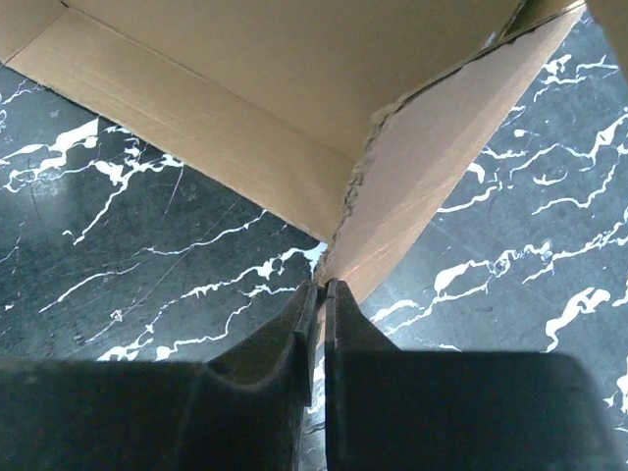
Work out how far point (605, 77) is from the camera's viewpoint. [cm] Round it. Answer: 31 centimeters from the camera.
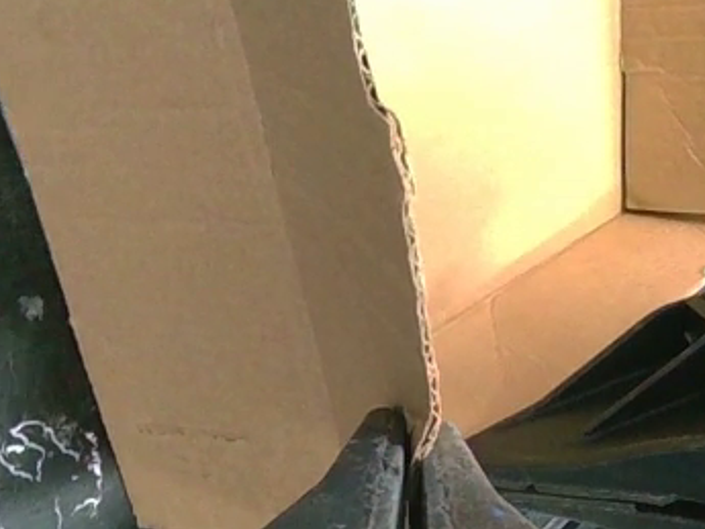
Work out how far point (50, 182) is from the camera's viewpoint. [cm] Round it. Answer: 18 centimeters from the camera.
